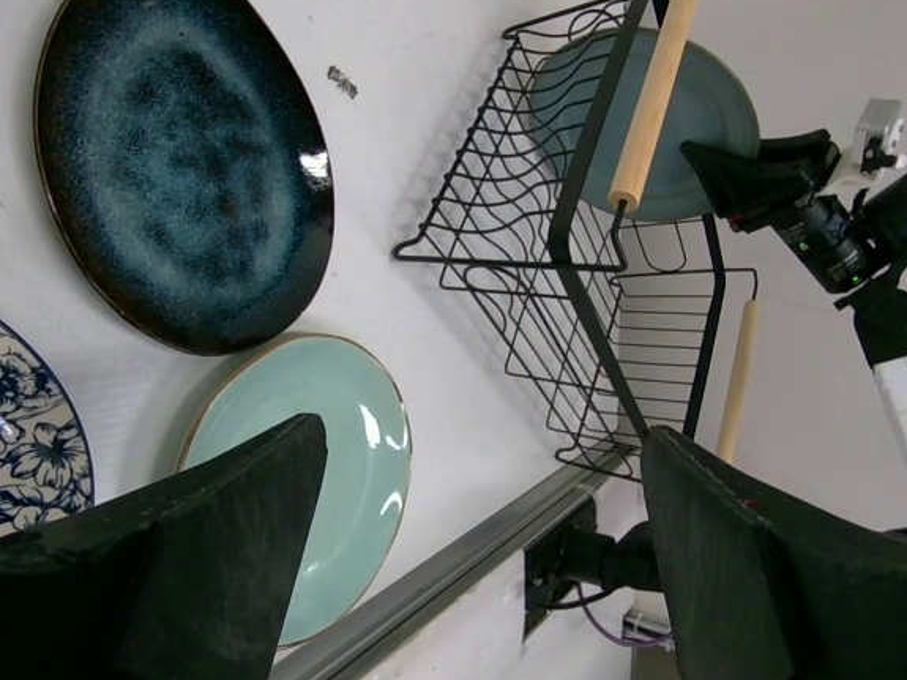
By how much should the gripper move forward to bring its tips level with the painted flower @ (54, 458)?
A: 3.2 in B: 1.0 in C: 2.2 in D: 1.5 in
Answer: C
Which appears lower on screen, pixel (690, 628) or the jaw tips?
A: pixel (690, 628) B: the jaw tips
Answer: A
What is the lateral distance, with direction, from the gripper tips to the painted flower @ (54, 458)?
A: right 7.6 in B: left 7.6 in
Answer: B
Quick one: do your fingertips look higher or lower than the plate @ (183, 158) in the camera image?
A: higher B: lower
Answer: B
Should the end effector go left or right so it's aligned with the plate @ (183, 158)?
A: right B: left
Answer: B
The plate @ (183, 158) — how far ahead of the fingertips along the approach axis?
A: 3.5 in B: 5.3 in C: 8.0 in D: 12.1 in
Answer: C
